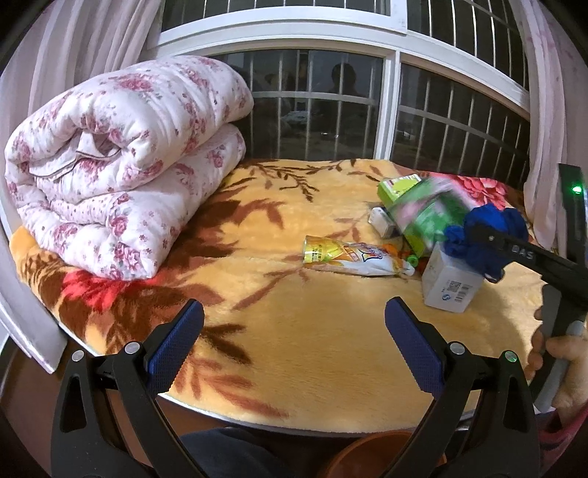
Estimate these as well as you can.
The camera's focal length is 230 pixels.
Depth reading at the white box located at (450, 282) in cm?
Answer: 20.4 cm
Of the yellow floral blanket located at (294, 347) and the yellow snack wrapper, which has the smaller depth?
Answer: The yellow floral blanket
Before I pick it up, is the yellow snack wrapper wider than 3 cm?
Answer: Yes
